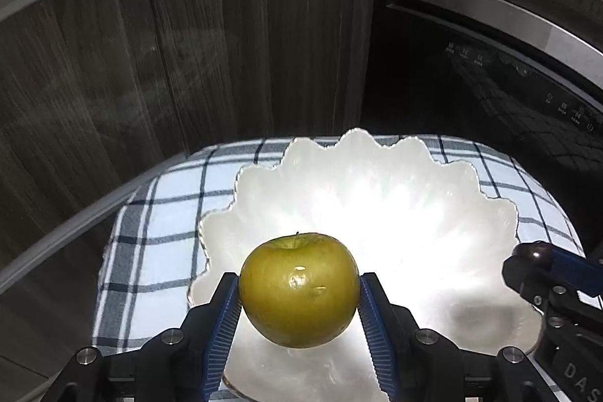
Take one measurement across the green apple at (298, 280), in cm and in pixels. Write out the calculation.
True size ≈ 4.2 cm
Edges: (294, 234), (304, 348)
Size in the image = √((304 − 294)² + (348 − 234)²) = 114 px
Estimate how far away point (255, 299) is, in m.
0.100
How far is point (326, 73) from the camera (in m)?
0.583
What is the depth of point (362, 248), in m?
0.286
